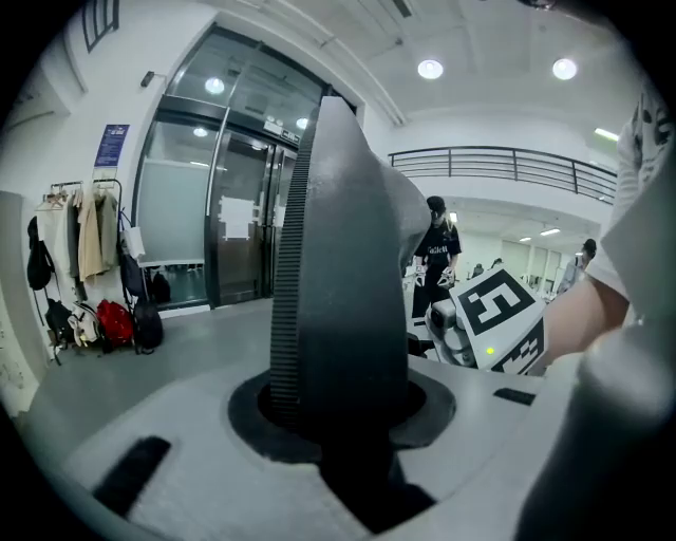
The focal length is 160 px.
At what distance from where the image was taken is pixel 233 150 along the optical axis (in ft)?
5.60

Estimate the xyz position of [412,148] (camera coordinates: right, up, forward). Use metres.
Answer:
(2.040, 3.316, 3.595)

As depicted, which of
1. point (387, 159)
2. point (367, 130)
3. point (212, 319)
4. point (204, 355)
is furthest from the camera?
point (387, 159)

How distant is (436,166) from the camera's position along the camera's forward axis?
3.24 m

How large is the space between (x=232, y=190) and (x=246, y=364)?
215.1 cm

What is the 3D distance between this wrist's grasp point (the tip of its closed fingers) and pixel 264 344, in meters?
1.68

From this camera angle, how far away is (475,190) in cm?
269.0

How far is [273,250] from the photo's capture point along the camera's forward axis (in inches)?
98.80

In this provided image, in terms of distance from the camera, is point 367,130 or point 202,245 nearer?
point 202,245

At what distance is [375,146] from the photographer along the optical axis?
3.56 m

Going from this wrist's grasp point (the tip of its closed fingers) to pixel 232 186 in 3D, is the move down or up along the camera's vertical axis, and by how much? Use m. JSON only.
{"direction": "up", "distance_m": 1.188}

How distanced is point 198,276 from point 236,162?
167.2 centimetres

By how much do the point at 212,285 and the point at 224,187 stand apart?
1363mm

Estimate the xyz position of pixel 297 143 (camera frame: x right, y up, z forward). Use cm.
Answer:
(-71.2, 214.7, 229.5)

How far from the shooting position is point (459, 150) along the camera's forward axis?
274.8 cm

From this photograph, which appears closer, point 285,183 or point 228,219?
point 228,219

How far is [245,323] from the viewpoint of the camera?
1733 millimetres

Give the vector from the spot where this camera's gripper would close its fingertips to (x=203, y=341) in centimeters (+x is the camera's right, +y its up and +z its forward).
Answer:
(-137.4, -69.5, 113.2)

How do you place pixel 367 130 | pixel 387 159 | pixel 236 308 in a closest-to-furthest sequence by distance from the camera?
pixel 236 308 < pixel 367 130 < pixel 387 159

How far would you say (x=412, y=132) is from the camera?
353.9 centimetres

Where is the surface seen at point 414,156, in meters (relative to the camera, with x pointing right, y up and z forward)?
(2.053, 3.013, 3.587)

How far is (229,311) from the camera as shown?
1939 millimetres

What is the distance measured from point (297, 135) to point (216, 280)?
268.0 cm

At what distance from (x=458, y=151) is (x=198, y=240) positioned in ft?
17.72

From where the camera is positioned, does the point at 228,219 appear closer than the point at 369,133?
Yes

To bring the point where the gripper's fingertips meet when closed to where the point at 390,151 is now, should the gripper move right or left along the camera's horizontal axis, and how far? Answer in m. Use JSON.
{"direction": "right", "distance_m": 1.546}

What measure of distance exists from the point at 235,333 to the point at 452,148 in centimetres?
547.3
